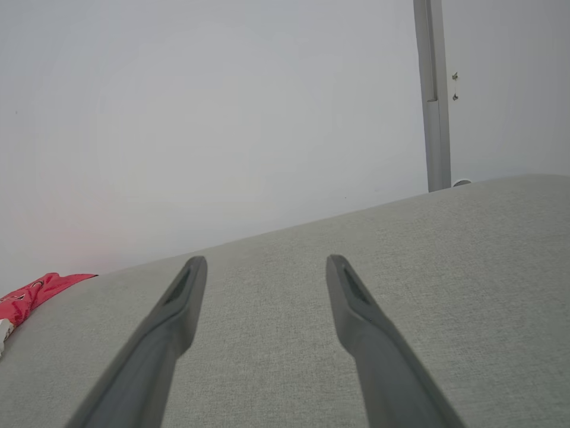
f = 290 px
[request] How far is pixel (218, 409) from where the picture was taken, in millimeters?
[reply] around 235mm
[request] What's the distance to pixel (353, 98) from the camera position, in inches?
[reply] around 22.3in
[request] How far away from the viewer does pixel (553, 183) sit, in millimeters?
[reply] around 377mm
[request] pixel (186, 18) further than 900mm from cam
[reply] no
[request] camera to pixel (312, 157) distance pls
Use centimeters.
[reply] around 61.4cm
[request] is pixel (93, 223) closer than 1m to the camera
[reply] yes
